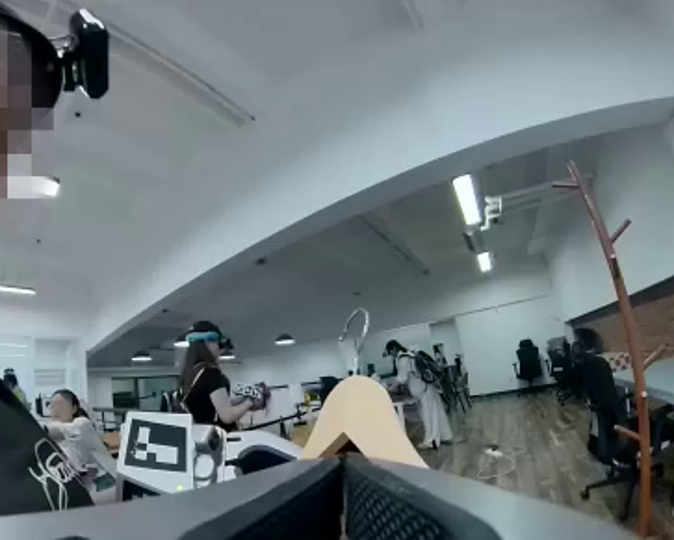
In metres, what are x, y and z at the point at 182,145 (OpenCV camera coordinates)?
(-1.421, -1.189, 2.409)

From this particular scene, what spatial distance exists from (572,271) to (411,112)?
4.200 metres

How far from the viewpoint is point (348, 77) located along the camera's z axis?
185.1cm

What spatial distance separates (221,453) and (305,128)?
2.106 metres

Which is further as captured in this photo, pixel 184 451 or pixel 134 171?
pixel 134 171

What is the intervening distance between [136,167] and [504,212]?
4.079 metres

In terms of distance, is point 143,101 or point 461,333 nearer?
point 143,101

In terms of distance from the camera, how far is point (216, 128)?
2.317 meters

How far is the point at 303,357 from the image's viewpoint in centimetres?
491.0

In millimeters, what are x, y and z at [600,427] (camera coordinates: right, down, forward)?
(1566, 870, 1099)

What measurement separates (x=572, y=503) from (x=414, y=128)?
2515mm

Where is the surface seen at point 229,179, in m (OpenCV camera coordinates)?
(-0.921, -0.798, 2.350)

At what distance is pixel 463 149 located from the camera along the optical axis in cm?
128.9

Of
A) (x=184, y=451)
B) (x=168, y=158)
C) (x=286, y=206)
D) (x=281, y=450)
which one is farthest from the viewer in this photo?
(x=168, y=158)

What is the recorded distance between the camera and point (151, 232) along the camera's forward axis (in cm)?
311.3

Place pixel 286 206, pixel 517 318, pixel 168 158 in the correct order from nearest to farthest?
pixel 286 206, pixel 168 158, pixel 517 318

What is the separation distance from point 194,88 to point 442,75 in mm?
1730

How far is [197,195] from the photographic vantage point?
2.607 metres

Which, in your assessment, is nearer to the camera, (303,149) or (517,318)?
(303,149)

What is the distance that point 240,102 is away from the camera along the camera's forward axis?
7.079 ft

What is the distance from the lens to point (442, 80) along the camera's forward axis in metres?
1.446

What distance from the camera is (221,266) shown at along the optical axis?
2.179 meters

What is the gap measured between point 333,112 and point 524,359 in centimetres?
527.2
